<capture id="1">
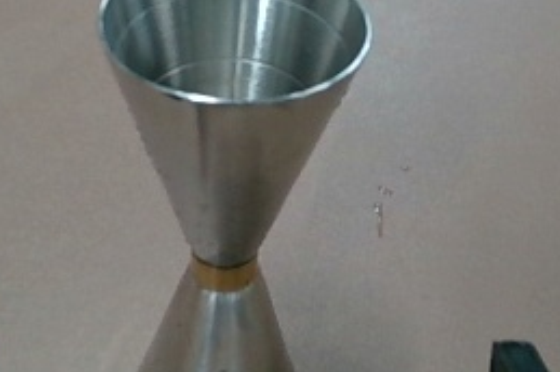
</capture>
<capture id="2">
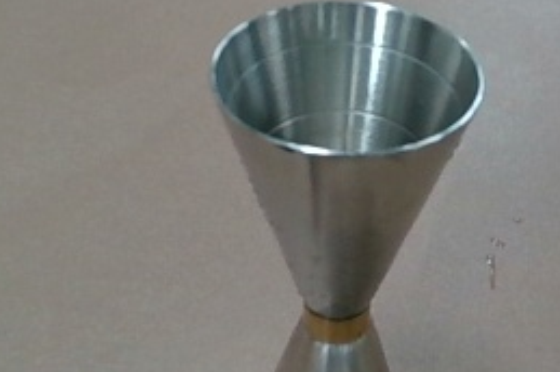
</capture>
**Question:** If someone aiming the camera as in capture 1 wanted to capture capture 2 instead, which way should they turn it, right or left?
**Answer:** left

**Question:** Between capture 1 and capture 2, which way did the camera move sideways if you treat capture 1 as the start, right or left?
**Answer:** left

